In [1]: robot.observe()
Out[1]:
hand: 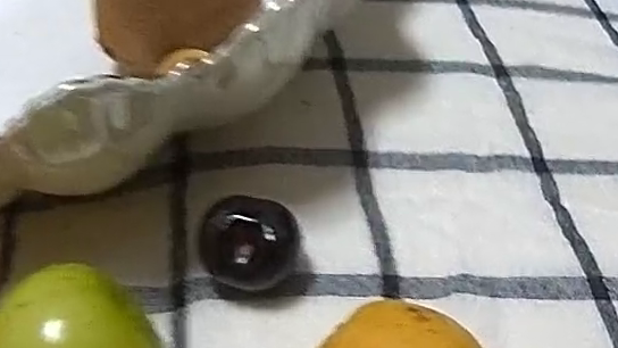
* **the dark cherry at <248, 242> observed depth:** 7 in.
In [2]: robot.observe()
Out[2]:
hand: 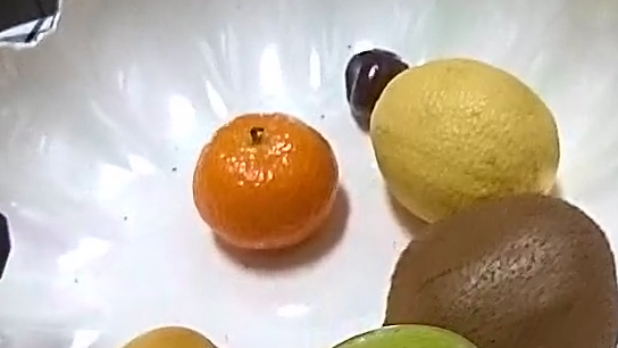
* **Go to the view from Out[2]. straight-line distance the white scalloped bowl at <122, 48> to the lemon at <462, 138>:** 6 in.
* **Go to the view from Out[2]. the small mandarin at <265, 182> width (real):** 2 in.
